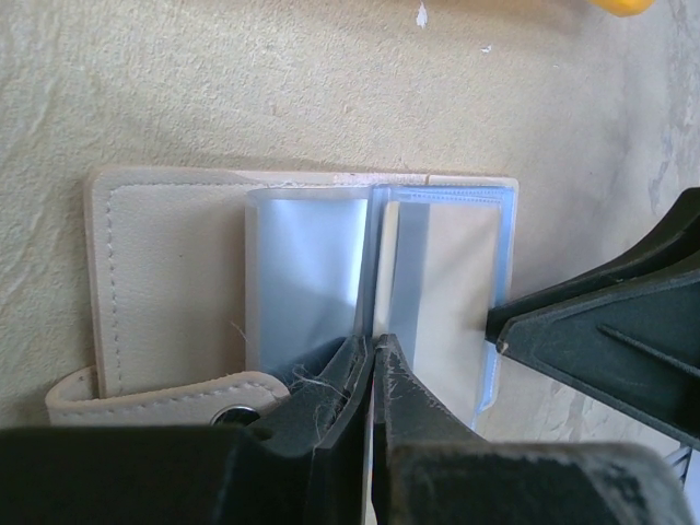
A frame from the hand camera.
In this image, the depth of the spot at <499, 371> is roughly 221 mm.
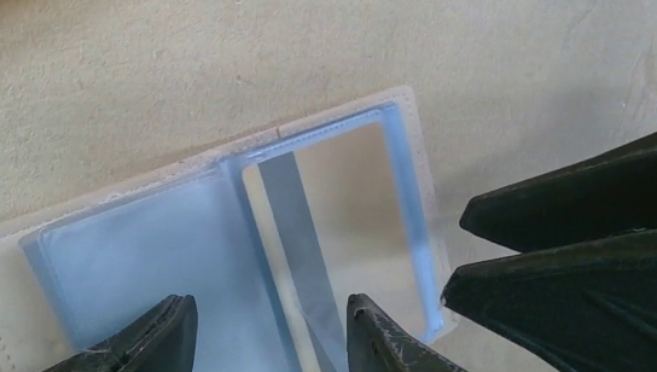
In this image, the depth of the spot at <376, 359> is roughly 96 mm.
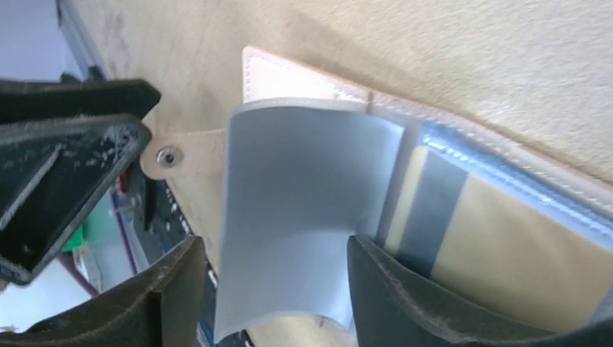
In this image, the depth of the spot at <353, 137> is roughly 136 mm.
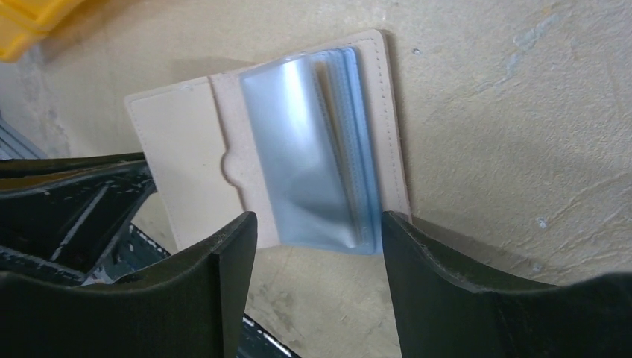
In this image, the depth of the spot at <270, 283> is roughly 235 mm.
